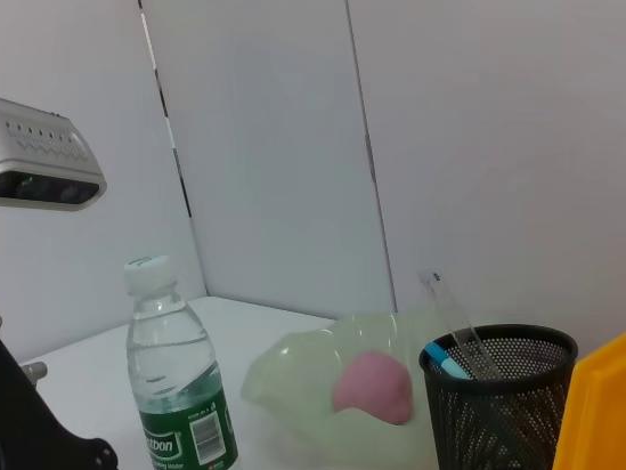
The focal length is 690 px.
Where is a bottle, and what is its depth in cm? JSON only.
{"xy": [178, 399], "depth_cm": 44.5}
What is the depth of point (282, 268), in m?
0.893
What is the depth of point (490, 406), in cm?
35.6
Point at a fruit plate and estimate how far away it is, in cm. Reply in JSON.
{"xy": [290, 382], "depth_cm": 58.5}
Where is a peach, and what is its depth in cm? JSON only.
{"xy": [375, 382], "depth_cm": 52.7}
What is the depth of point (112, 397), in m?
0.727
